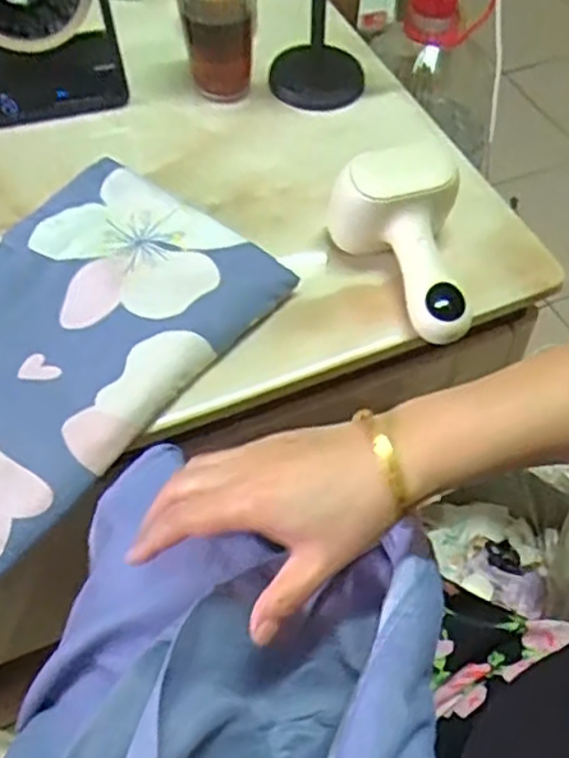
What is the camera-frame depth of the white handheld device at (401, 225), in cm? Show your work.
Edge pixels: (426, 145), (426, 343)
True size across the view ≈ 18.0 cm
Size in pixels = 343 - 145 = 198 px
Focal length ≈ 770 px
Depth = focal length × true size / size in pixels = 770 × 18.0 / 198 = 70.0 cm
